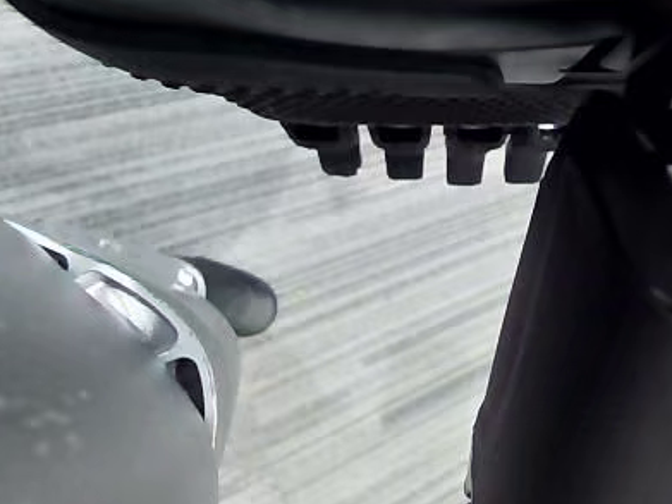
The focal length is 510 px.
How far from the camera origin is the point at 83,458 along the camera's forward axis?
191 mm

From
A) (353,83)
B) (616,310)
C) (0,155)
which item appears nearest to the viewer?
(616,310)

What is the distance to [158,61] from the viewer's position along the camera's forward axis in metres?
0.066

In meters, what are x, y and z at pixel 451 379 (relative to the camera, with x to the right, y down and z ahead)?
(0.152, 0.168, 0.671)

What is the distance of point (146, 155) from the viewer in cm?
57.3

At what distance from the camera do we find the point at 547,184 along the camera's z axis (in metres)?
0.056

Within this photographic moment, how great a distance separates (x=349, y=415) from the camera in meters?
0.639

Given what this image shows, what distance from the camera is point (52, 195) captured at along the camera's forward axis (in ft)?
1.843

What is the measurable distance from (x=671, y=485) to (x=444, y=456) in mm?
688

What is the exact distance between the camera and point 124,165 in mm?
570

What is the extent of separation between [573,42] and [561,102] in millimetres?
14

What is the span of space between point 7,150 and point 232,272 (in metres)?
0.235

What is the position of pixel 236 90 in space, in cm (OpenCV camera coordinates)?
(-1.4, -2.4, 7.7)

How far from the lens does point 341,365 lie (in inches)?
24.88

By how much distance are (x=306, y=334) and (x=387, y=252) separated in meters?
0.135

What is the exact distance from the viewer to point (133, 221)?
574mm

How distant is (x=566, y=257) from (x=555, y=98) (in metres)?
0.023

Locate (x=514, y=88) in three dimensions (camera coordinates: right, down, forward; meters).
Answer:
(0.022, -0.020, 0.059)

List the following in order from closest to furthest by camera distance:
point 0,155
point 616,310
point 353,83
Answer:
1. point 616,310
2. point 353,83
3. point 0,155

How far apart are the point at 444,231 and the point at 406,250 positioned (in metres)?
0.058

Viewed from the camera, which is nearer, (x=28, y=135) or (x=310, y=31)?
(x=310, y=31)

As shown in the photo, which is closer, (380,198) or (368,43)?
(368,43)
